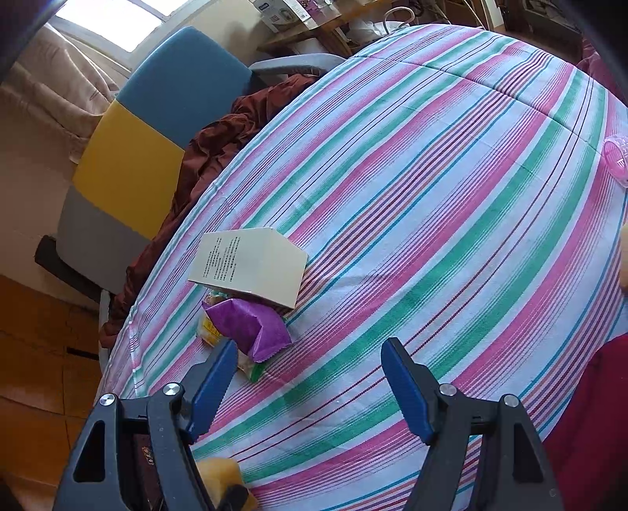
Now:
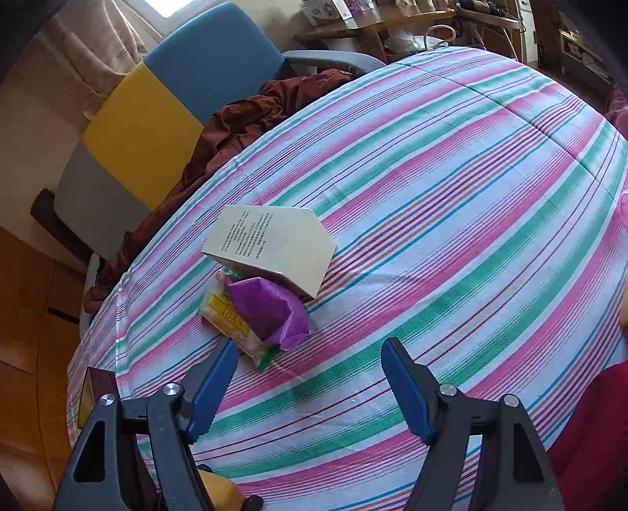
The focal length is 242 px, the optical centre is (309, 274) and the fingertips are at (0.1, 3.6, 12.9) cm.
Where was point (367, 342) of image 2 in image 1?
[344, 344]
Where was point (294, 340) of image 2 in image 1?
[270, 351]
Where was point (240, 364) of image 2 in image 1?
[236, 378]
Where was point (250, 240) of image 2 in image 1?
[224, 264]
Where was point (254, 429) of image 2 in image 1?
[257, 436]
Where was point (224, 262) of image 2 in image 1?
[210, 286]
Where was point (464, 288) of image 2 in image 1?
[434, 278]
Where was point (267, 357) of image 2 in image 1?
[257, 369]
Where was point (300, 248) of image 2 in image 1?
[267, 265]
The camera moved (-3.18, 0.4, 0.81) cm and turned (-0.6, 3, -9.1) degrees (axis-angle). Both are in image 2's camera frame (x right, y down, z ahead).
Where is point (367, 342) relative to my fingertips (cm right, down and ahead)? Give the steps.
In image 1: (344, 344)
Lens distortion: small
Corrected for the turn = (344, 344) rotated by (0.6, -3, 9.1) degrees = (320, 345)
Disparity in x = 320 - 367 = -47 px
Pixels from centre = 320 - 309 = 11 px
Depth = (focal length * move right - pixels from centre * move ahead) / disparity = (242 * (-3.18) - 11 * 0.81) / (-47) = (-769.56 - 8.91) / (-47) = -778.47 / (-47) = 16.6 cm
Right of the camera: about 4.2 cm
Down from the camera: about 4.9 cm
From the fingertips = (right, down, depth) - fingertips = (4.2, 4.9, 16.6) - (0.1, 3.6, 12.9) = (4.1, 1.3, 3.7) cm
Between the fingers? no
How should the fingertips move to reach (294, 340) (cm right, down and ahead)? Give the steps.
In image 1: (270, 351)
Lens distortion: small
Corrected for the turn = (270, 351) rotated by (0.6, -3, 9.1) degrees = (245, 341)
Disparity in x = 245 - 294 = -49 px
Pixels from centre = 245 - 309 = -64 px
Depth = (focal length * move right - pixels from centre * move ahead) / disparity = (242 * (-3.18) - (-64) * 0.81) / (-49) = (-769.56 - (-51.84)) / (-49) = -717.72 / (-49) = 14.6 cm
Right of the camera = (x - centre x) * depth / focal length = (294 - 309) * 14.6 / 242 = -0.9 cm
Down from the camera = (y - centre y) * depth / focal length = (340 - 274) * 14.6 / 242 = 4.0 cm
From the fingertips = (right, down, depth) - fingertips = (-0.9, 4.0, 14.6) - (0.1, 3.6, 12.9) = (-1.0, 0.4, 1.7) cm
Between the fingers? no
